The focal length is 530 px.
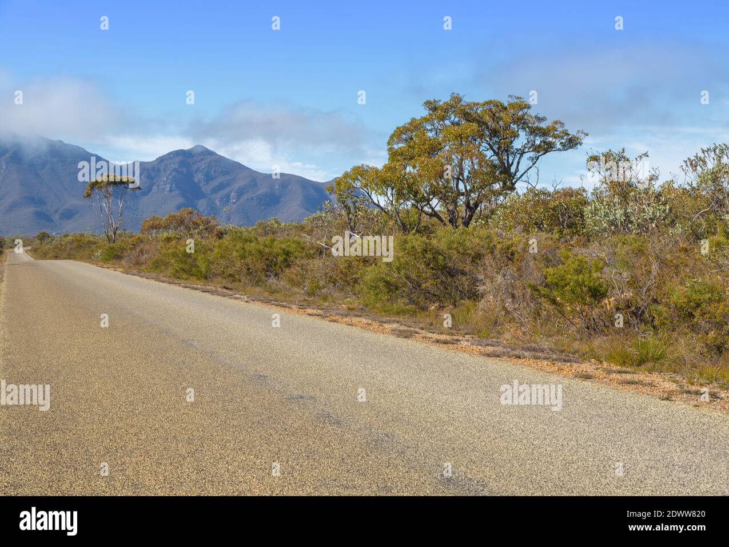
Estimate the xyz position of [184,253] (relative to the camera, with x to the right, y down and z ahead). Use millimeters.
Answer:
(-9599, -1052, 28136)

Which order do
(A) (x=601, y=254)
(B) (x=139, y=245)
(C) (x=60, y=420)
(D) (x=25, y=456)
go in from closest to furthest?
(D) (x=25, y=456)
(C) (x=60, y=420)
(A) (x=601, y=254)
(B) (x=139, y=245)

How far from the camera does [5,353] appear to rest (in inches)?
362

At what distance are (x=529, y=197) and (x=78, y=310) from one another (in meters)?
14.1

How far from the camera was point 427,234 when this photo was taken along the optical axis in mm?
16805

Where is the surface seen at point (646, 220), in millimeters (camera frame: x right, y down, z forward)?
(7350, -1394, 13809)

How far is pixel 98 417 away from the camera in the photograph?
5.60m

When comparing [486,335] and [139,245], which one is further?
[139,245]

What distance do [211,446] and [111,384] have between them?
2982 mm

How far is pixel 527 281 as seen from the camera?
11.1m

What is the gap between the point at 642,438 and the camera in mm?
4826

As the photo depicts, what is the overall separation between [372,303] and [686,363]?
8463mm

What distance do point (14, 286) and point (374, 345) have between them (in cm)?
2044

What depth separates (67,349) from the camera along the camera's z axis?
933 centimetres

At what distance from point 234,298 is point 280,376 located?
10870 mm

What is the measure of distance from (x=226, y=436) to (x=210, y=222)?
56.7 m

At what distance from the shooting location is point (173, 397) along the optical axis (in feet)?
20.6

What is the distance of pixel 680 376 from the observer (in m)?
7.00

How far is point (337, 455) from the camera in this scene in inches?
177

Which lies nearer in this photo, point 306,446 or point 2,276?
point 306,446

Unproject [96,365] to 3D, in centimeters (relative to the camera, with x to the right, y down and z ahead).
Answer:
(-410, 141, 808)

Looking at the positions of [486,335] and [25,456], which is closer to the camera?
[25,456]
